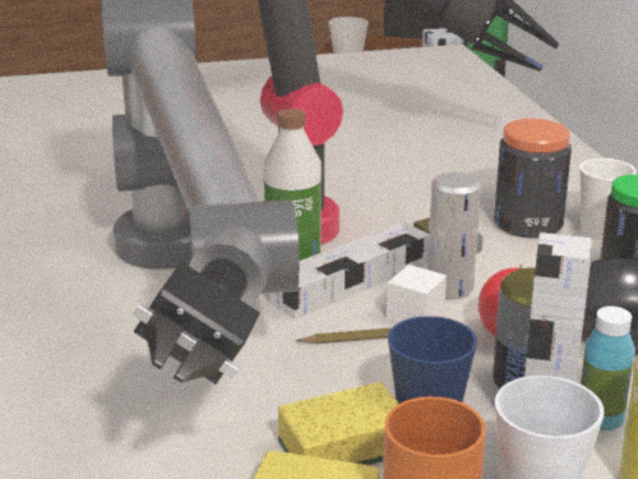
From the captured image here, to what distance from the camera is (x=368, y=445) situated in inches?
38.51

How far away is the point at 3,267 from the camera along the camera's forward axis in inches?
51.89

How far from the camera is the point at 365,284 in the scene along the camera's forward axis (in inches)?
49.84

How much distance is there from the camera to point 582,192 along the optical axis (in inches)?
53.86

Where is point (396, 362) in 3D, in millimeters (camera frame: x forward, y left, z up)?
(1006, -69, -109)

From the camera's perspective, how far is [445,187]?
1193mm

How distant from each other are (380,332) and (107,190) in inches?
19.87

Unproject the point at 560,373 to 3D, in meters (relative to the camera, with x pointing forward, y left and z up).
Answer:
(0.974, -0.210, -0.116)

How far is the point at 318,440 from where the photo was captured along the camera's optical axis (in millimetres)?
960

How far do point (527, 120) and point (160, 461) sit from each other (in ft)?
2.130

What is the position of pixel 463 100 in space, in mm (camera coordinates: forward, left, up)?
(1829, -234, 225)

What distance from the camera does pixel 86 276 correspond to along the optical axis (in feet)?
4.261

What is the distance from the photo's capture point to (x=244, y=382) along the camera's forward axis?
1106 mm

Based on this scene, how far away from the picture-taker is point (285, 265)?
1031 mm
